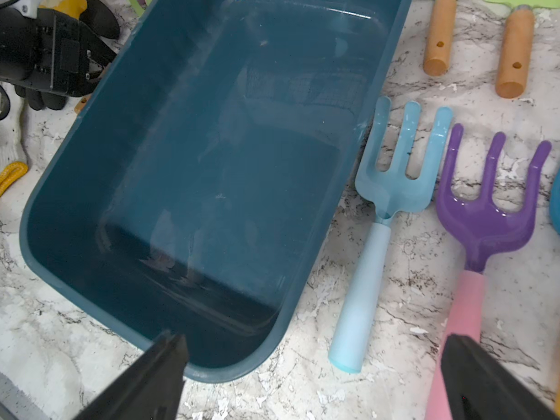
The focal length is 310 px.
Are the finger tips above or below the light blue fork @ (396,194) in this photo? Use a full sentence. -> In the photo, the finger tips are below the light blue fork @ (396,194).
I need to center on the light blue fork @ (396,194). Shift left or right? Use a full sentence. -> In this image, the light blue fork @ (396,194) sits on the gripper's right.
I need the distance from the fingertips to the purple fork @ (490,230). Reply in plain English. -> Straight-line range from the fingertips to the purple fork @ (490,230): 0.198 m.
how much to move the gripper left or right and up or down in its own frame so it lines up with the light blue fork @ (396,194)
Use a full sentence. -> To line the gripper up with the light blue fork @ (396,194) in its own frame, it should move 0.074 m right and 0.036 m down.
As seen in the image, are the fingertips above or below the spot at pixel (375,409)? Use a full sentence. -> In the image, the fingertips are above the spot at pixel (375,409).
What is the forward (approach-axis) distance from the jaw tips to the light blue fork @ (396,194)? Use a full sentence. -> For the fingertips to be even with the light blue fork @ (396,194), the arm must advance 0.165 m.
